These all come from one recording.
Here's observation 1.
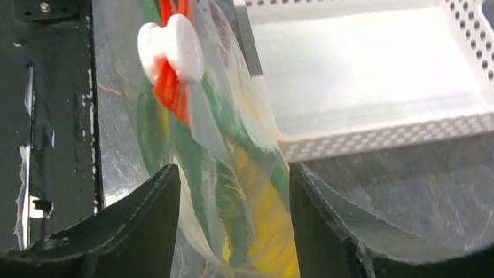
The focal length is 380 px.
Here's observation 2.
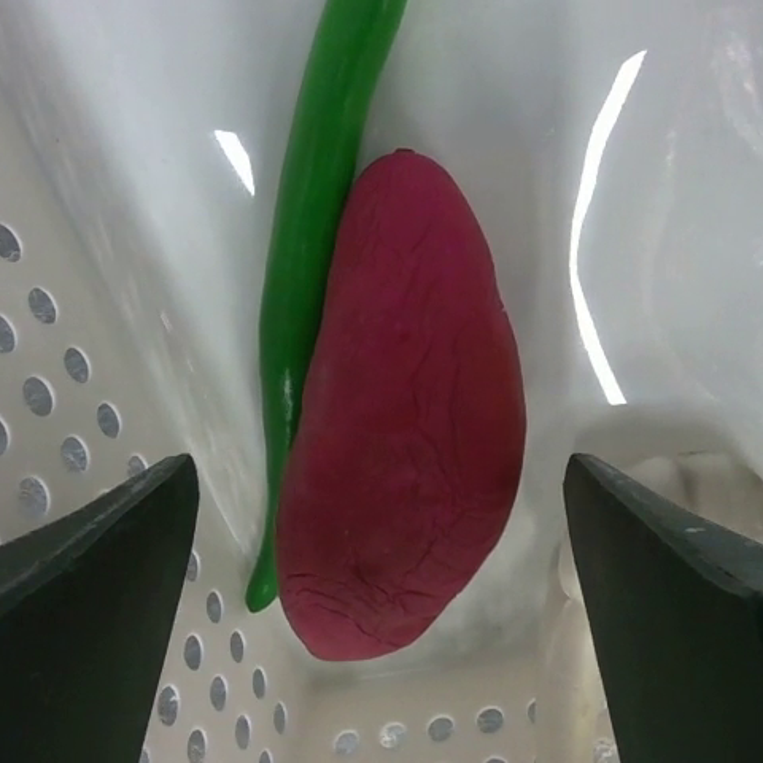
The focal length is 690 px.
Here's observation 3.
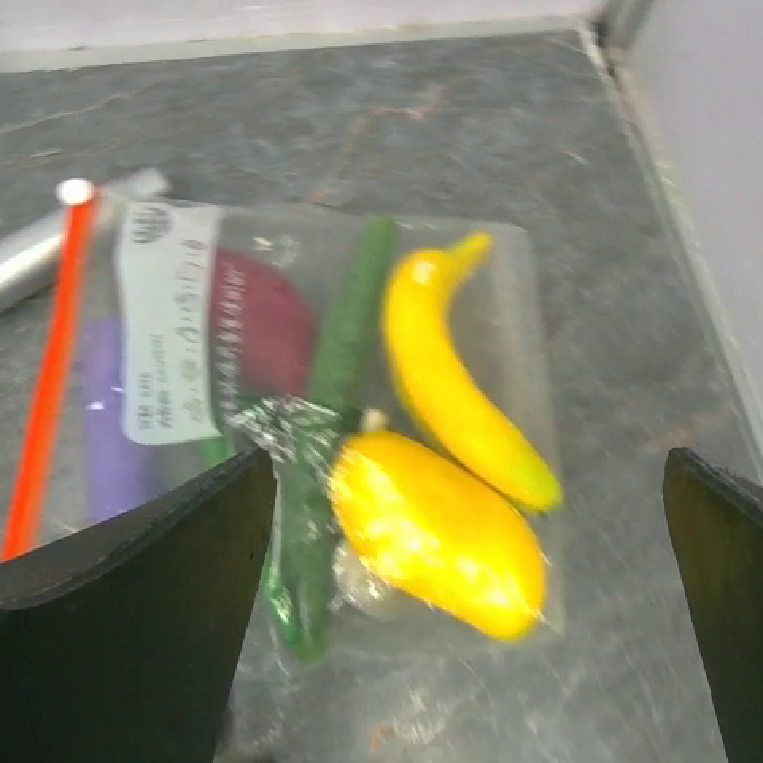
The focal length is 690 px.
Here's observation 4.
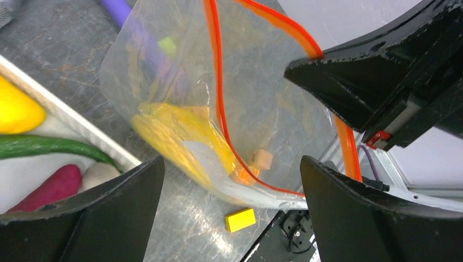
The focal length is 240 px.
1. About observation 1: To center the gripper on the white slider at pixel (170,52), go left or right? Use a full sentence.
With respect to the fingers, the white slider at pixel (170,52) is located on the left.
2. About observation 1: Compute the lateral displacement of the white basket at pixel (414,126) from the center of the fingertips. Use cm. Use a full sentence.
The left-right offset of the white basket at pixel (414,126) with respect to the end effector is 15.7 cm right.
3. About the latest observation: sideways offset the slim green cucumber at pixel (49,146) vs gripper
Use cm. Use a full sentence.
The side-to-side move that centers the gripper on the slim green cucumber at pixel (49,146) is 22.3 cm left.
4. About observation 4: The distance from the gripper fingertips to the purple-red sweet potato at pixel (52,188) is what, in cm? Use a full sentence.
The purple-red sweet potato at pixel (52,188) lies roughly 24.1 cm from the fingertips.
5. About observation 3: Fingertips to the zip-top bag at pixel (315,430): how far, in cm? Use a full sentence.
The zip-top bag at pixel (315,430) sits 18.9 cm from the gripper's fingertips.
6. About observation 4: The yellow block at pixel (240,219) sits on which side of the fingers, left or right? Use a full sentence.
To center on the yellow block at pixel (240,219), the arm must translate right.
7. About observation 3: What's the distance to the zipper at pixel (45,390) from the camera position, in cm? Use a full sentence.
In camera coordinates, the zipper at pixel (45,390) has a depth of 35.7 cm.
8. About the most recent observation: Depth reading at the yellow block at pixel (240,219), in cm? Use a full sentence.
The depth of the yellow block at pixel (240,219) is 39.9 cm.
